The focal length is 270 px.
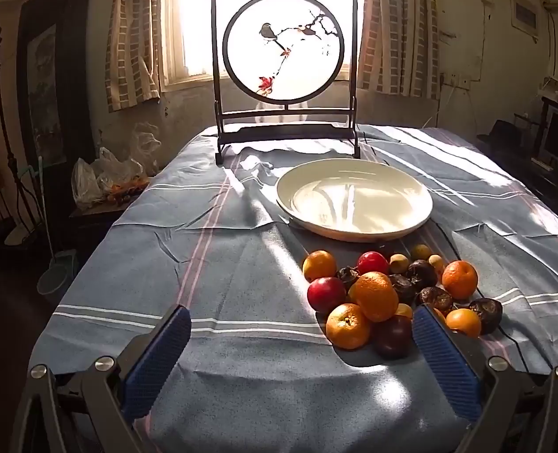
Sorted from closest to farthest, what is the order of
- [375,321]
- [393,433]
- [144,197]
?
[393,433]
[375,321]
[144,197]

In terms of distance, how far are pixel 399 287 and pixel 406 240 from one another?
0.406 ft

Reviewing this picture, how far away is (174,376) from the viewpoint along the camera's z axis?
20.0 cm

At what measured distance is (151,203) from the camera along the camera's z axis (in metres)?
0.468

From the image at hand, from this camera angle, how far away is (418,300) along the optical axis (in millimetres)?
255

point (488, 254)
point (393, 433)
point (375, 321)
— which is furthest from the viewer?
point (488, 254)

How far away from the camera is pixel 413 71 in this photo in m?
1.009

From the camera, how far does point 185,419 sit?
169 millimetres

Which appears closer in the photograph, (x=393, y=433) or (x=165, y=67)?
(x=393, y=433)

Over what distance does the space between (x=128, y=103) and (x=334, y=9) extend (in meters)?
1.122

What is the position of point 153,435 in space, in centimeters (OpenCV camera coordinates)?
(-10.8, 16.8, 15.4)

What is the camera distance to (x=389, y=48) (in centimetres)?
94.6

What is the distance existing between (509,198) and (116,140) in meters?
1.744

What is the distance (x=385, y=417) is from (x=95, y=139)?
1778 millimetres

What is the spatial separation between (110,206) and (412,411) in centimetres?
131.8

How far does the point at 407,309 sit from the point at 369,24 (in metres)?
1.258

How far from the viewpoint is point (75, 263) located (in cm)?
129.2

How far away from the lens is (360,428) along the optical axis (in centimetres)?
15.3

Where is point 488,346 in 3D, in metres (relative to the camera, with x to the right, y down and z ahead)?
(0.206, 0.120, 0.191)

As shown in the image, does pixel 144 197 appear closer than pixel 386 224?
No

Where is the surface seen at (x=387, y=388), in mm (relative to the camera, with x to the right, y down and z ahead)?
(83, 129, 174)

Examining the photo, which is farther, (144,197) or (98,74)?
(98,74)

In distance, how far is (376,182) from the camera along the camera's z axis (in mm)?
489
